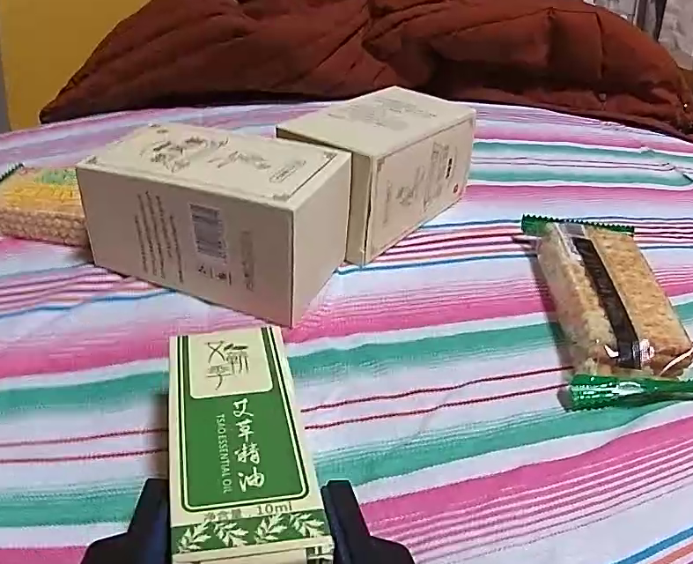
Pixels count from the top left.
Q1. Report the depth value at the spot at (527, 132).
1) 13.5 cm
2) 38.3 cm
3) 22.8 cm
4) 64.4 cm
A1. 2

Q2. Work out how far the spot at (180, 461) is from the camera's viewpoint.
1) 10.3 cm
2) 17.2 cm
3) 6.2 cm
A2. 1

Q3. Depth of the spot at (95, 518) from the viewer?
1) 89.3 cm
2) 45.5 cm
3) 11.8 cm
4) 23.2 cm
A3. 3

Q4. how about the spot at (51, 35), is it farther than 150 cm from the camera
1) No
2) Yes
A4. 1

